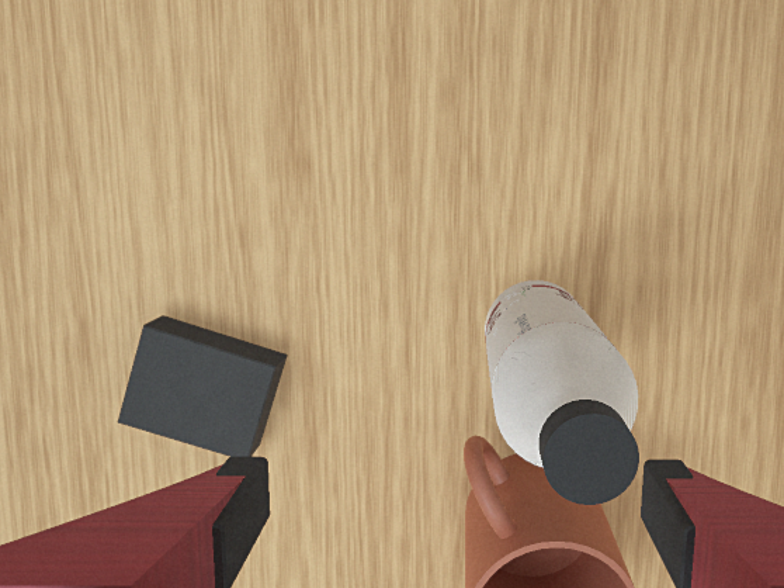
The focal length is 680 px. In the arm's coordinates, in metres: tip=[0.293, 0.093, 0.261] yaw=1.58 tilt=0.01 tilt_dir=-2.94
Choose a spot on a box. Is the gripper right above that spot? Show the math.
Box: pixel (201, 387)
Where the gripper would land: (461, 293)
Offset right in the image ~ -0.134 m
Offset up in the image ~ -0.047 m
Image right, in the arm's axes = (cos(yaw), sin(yaw)) = (cos(1.58), sin(1.58)) = (-0.009, 1.000)
Image up, in the arm's axes = (-sin(yaw), cos(yaw)) = (-1.000, -0.009)
Move = offset right * image right + offset up * image up = -0.134 * (-0.009, 1.000) + (-0.047) * (-1.000, -0.009) = (0.048, -0.134) m
New position = tip + move = (0.293, 0.093) + (0.048, -0.134) = (0.341, -0.041) m
Length of the move = sqrt(0.048**2 + (-0.134)**2) = 0.142 m
Lined up (within 0.02 m)? 0.142 >= 0.02, so no
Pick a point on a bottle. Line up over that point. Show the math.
Bottle: pixel (562, 391)
Where the gripper would land: (461, 293)
Offset right in the image ~ 0.035 m
Offset up in the image ~ -0.006 m
Image right, in the arm's axes = (cos(yaw), sin(yaw)) = (cos(1.58), sin(1.58)) = (-0.009, 1.000)
Image up, in the arm's axes = (-sin(yaw), cos(yaw)) = (-1.000, -0.009)
Move = offset right * image right + offset up * image up = 0.035 * (-0.009, 1.000) + (-0.006) * (-1.000, -0.009) = (0.006, 0.035) m
New position = tip + move = (0.293, 0.093) + (0.006, 0.035) = (0.299, 0.128) m
Length of the move = sqrt(0.006**2 + 0.035**2) = 0.036 m
Lined up before moving (within 0.02 m)? 0.036 >= 0.02, so no
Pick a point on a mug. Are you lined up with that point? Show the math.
Mug: pixel (534, 531)
Where the gripper would land: (461, 293)
Offset right in the image ~ 0.034 m
Offset up in the image ~ -0.092 m
Image right, in the arm's axes = (cos(yaw), sin(yaw)) = (cos(1.58), sin(1.58)) = (-0.009, 1.000)
Image up, in the arm's axes = (-sin(yaw), cos(yaw)) = (-1.000, -0.009)
Move = offset right * image right + offset up * image up = 0.034 * (-0.009, 1.000) + (-0.092) * (-1.000, -0.009) = (0.092, 0.035) m
New position = tip + move = (0.293, 0.093) + (0.092, 0.035) = (0.385, 0.128) m
Length of the move = sqrt(0.092**2 + 0.035**2) = 0.098 m
Lined up (within 0.02 m)? 0.098 >= 0.02, so no
